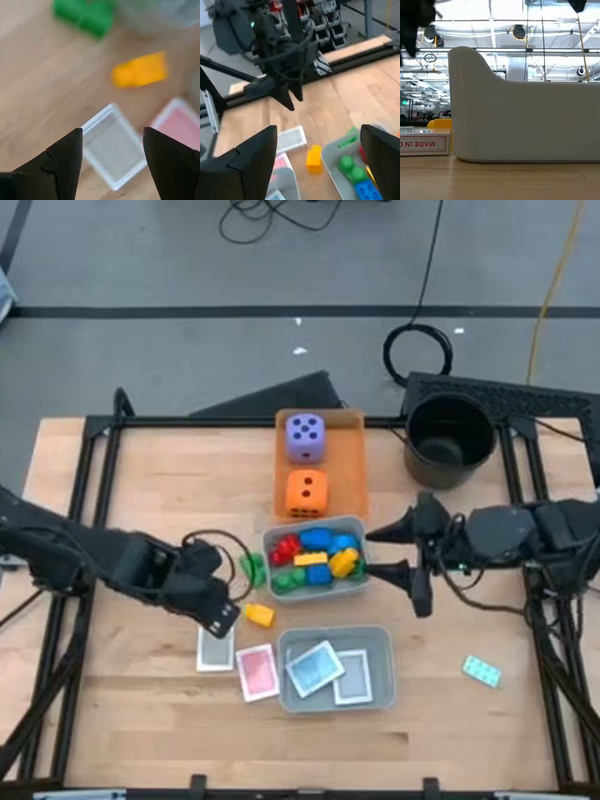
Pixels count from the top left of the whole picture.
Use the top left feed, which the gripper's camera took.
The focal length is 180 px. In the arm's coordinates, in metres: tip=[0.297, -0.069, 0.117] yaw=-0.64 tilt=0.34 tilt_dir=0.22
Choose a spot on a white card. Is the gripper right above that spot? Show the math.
White card: pixel (114, 147)
Where the gripper would land: (81, 108)
Gap right in the picture ≈ 0.037 m
Gap up in the picture ≈ -0.046 m
Picture right, in the arm's axes = (cos(yaw), sin(yaw)) = (cos(-0.64), sin(-0.64)) = (0.802, -0.597)
Picture up, in the arm's axes = (-sin(yaw), cos(yaw)) = (0.597, 0.802)
Move = gap right × picture right + gap up × picture up = 0.037 × (0.802, -0.597) + (-0.046) × (0.597, 0.802) = (0.002, -0.059) m
Goal = tip + move = (0.297, -0.069) + (0.002, -0.059) = (0.299, -0.128) m
Distance to move = √(0.002² + (-0.059)²) = 0.059 m
Lined up (within 0.02 m)? 0.059 ≥ 0.02, so no
